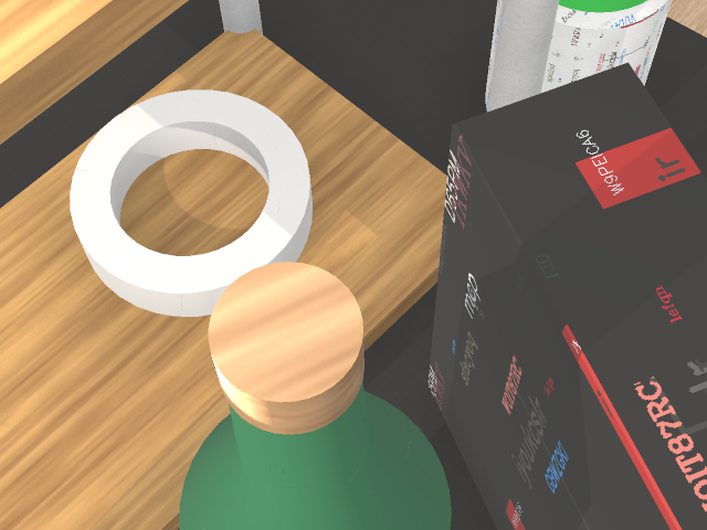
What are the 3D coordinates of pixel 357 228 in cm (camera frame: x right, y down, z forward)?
(0.2, -1.8, 56.6)

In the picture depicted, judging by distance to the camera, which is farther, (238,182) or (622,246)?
(238,182)

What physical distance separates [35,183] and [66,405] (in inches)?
4.86

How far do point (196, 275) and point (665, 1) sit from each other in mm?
239

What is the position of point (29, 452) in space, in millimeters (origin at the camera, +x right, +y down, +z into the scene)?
(-144, 83, 514)

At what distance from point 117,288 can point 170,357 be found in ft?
0.14

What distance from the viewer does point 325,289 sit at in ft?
0.75

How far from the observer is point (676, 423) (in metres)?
0.31

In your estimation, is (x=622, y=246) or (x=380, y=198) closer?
(x=622, y=246)

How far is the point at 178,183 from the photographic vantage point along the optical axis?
0.58 meters

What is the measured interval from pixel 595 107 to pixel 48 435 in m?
0.29

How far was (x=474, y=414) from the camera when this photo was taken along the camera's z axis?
0.47m

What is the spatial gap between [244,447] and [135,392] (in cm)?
28.3

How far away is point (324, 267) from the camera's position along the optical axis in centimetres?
55.6

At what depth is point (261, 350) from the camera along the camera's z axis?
0.22 metres

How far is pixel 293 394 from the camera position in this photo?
0.22 meters

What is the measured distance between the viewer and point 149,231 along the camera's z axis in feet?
1.86

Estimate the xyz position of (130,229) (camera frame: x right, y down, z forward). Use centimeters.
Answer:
(-10.9, -1.8, 56.8)

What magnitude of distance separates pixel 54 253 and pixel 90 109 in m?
0.10

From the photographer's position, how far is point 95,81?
63.4 cm
